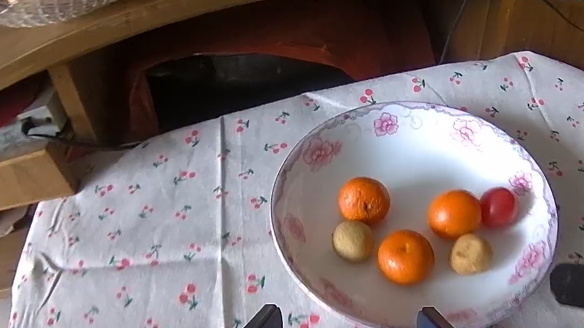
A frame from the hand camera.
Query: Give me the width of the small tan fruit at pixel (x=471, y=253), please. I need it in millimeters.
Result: 25 mm wide.
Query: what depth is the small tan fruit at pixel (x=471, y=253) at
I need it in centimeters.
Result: Roughly 23.1 cm.
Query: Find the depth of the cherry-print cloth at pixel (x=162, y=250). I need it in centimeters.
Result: Somewhere near 26.8 cm.
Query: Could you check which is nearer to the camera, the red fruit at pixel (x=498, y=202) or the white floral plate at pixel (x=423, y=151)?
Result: That's the red fruit.
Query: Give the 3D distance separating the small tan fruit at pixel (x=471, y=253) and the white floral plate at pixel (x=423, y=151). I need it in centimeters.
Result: 10.5 cm or so.
